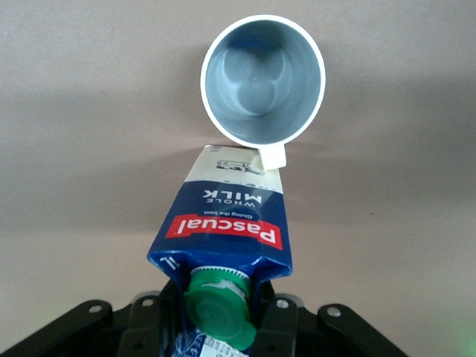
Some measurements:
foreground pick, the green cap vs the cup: The green cap.
